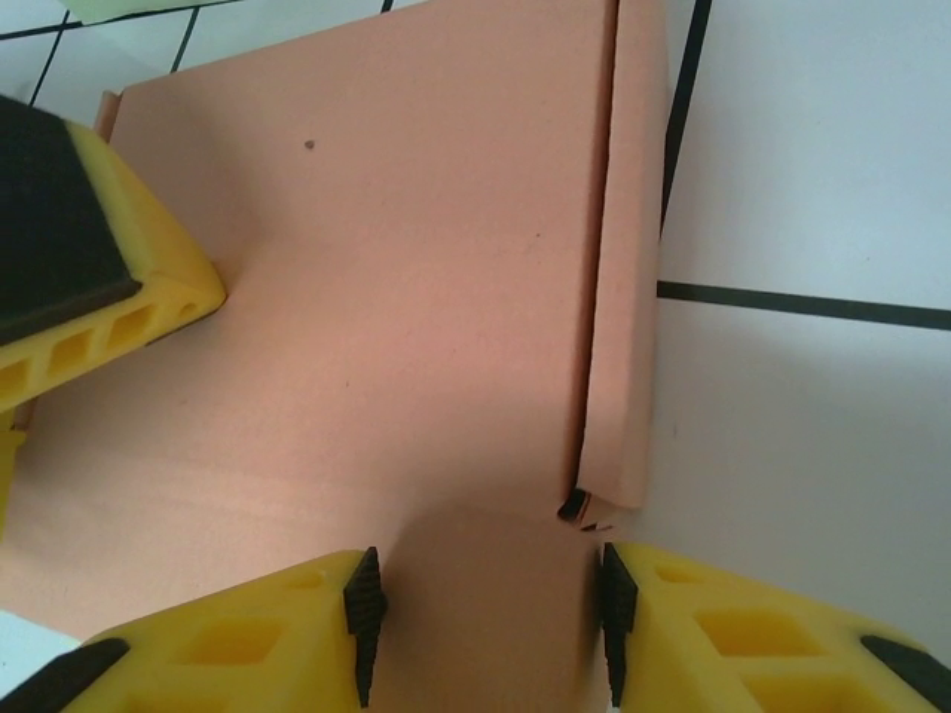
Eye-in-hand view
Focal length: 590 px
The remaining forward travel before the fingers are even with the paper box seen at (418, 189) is 0.055 m.
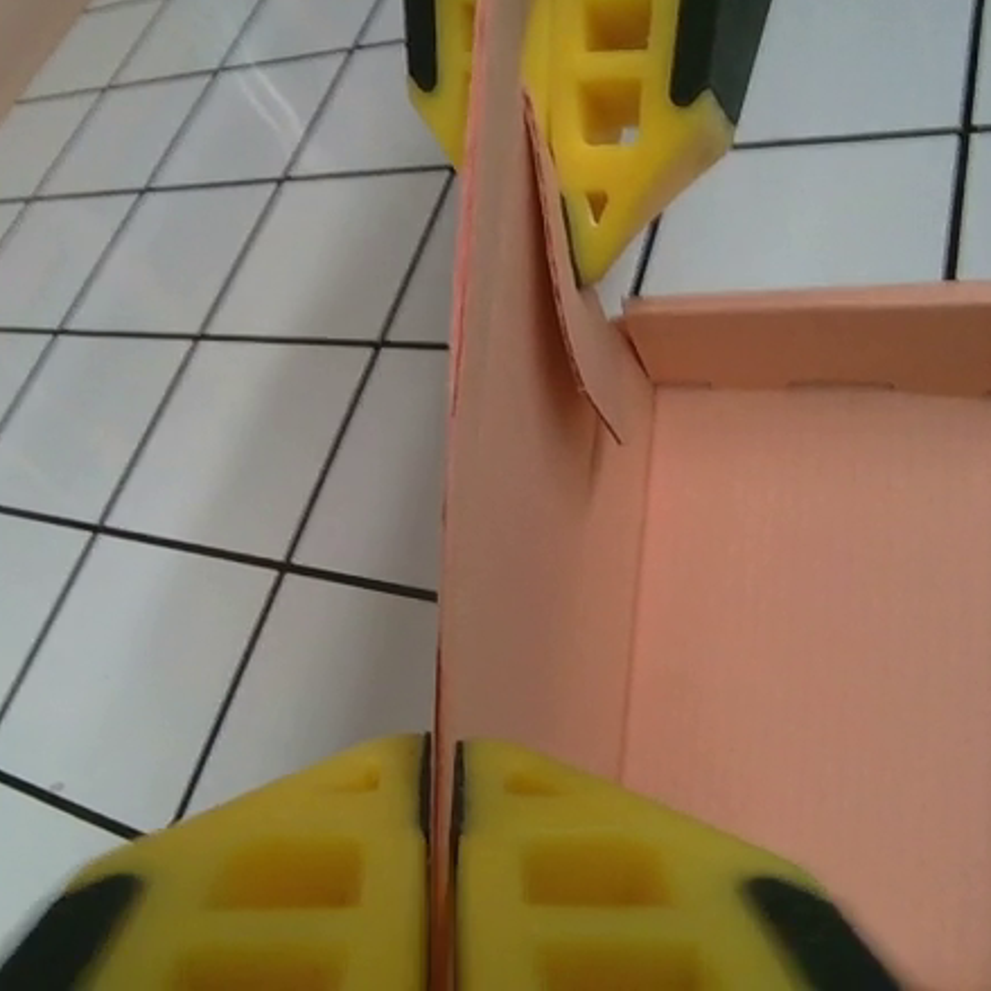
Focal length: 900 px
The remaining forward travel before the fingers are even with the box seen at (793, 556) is 0.119 m.
